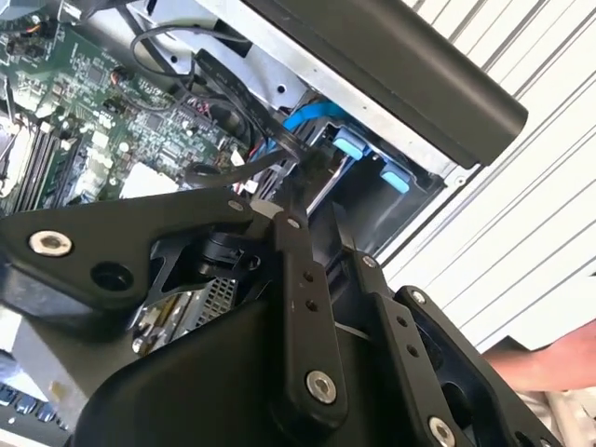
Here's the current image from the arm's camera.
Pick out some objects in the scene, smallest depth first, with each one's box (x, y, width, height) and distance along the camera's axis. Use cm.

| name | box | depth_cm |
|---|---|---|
| blue cable | [251, 102, 97, 57] | 19.8 |
| black cable | [130, 24, 118, 55] | 22.3 |
| black cable | [0, 25, 41, 9] | 30.2 |
| green circuit board | [0, 24, 247, 184] | 32.0 |
| black cable | [113, 80, 73, 34] | 32.6 |

